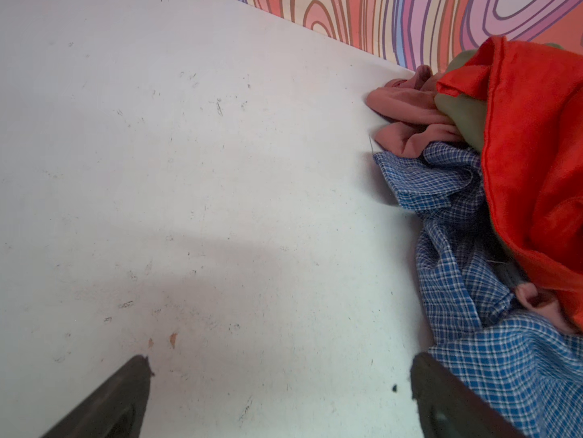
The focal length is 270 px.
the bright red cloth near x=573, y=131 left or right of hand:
right
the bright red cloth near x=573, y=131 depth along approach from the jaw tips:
15 cm
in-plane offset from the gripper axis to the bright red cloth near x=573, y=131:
right by 23 cm; up by 5 cm
